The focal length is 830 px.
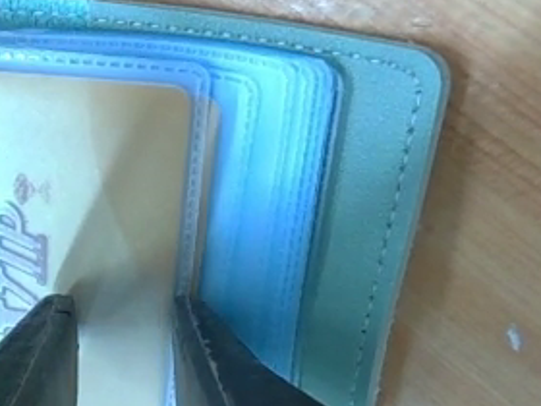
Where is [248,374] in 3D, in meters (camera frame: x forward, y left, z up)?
(0.103, 0.003, -0.021)

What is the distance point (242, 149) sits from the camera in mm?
132

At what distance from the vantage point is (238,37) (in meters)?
0.132

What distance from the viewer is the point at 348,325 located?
13.9 cm

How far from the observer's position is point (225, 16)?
0.430 feet

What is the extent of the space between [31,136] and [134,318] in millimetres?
37

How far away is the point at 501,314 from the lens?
0.134 m

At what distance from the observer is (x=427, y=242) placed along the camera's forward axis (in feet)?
0.441

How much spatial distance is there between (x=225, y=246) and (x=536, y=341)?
5.0cm

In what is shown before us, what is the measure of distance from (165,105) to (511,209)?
2.12 inches

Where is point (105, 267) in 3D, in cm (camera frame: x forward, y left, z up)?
(14.2, 2.9, -1.1)

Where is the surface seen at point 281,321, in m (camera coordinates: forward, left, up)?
(0.141, -0.001, -0.020)

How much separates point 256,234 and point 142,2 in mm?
43

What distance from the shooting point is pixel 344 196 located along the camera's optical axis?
13.1cm

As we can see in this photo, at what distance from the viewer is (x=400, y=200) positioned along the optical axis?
0.129m

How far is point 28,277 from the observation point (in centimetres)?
14.3
